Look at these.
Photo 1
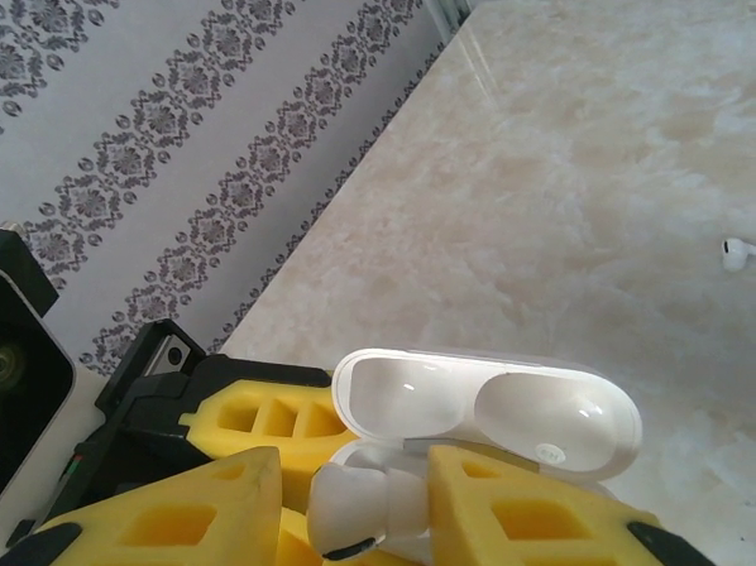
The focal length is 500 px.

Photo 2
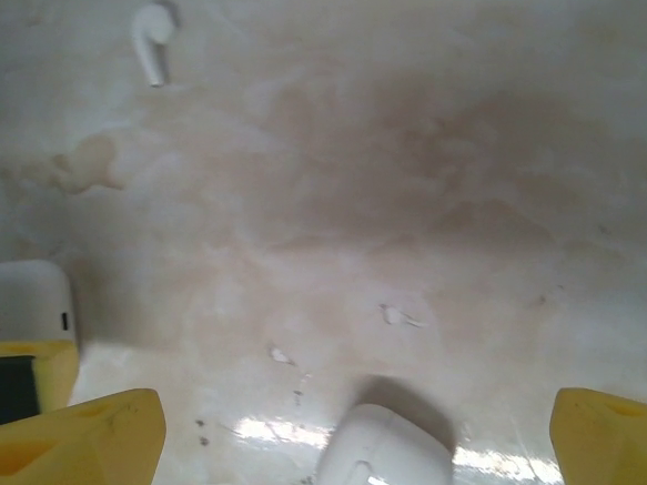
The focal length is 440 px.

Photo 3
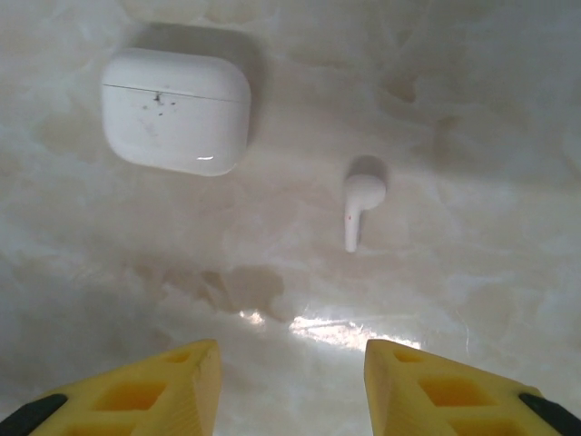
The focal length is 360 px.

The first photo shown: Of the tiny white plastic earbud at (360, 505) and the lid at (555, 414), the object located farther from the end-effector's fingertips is the lid.
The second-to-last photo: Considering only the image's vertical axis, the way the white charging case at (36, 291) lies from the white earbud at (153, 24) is down.
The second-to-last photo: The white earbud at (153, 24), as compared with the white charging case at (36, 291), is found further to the right in the image.
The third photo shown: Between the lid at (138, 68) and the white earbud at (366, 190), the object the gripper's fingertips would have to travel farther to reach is the lid.
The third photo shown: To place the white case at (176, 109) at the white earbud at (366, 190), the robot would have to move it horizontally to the right in the image.
